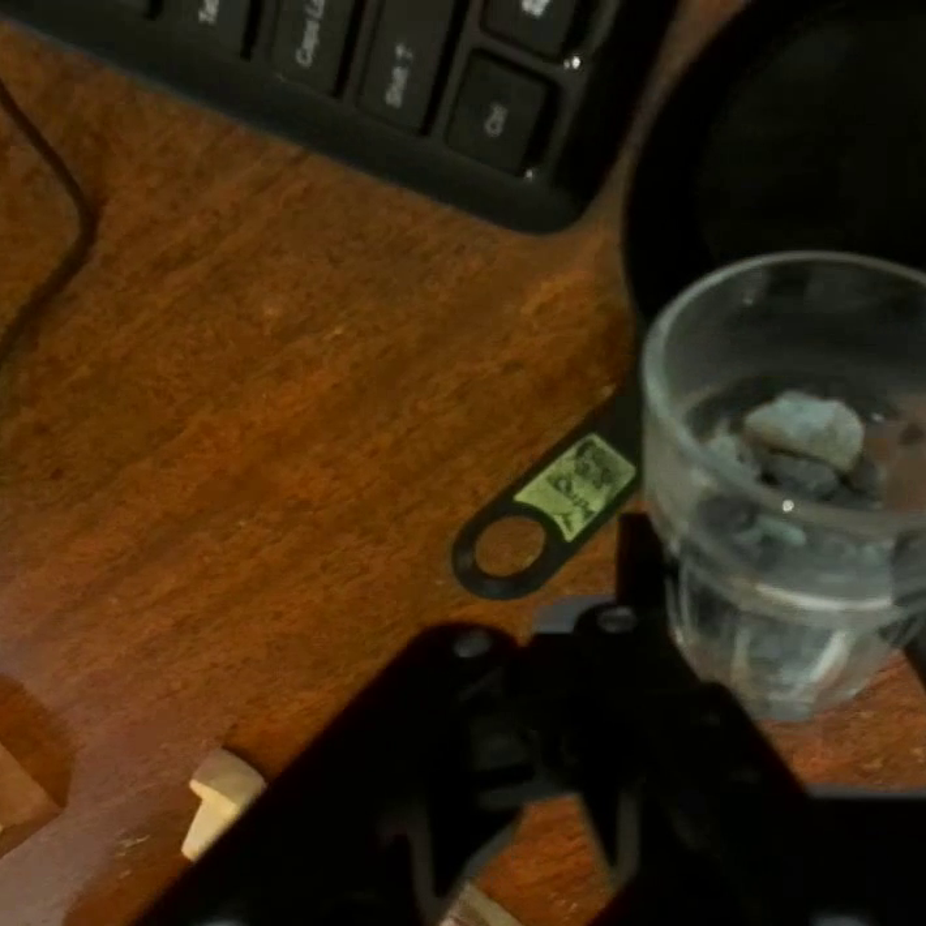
the keys breadth (inches) = 0.8
point-to-point distance the label @ [574, 485]–the keys @ [497, 111] (inches) = 3.1
the keys z-depth (inches) = 7.6
camera range to the label (inches) = 8.3
